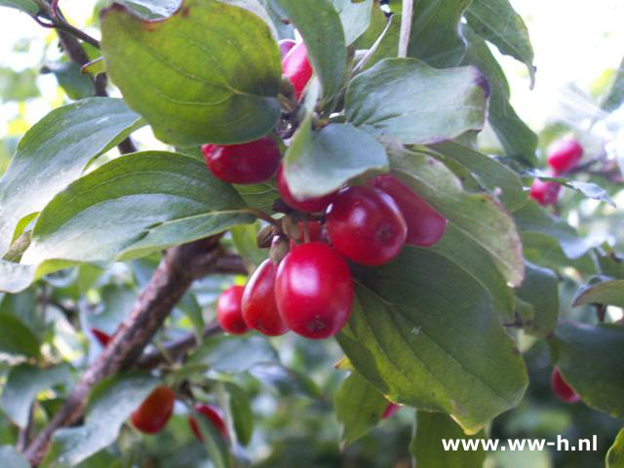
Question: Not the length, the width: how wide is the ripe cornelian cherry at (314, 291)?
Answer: approx. 1.4 cm

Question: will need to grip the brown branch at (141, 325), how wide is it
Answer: approx. 0.9 cm

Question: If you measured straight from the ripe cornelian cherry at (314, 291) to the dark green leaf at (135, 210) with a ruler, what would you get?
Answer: approx. 3.6 cm

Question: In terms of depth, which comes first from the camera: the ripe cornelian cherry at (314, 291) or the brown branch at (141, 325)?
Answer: the ripe cornelian cherry

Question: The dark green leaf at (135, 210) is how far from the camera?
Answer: approx. 18.9 cm

